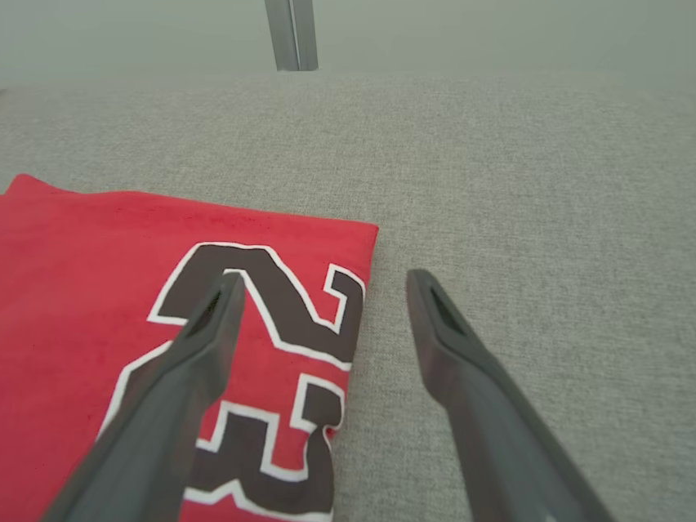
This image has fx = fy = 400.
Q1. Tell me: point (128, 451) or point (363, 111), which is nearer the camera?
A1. Point (128, 451).

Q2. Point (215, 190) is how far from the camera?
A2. 23.0 centimeters.

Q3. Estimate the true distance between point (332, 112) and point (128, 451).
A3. 27.0 centimeters.

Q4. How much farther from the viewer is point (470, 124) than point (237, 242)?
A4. 10.6 centimeters.

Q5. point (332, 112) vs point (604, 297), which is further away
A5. Point (332, 112).

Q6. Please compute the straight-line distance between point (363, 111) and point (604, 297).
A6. 19.2 centimeters.

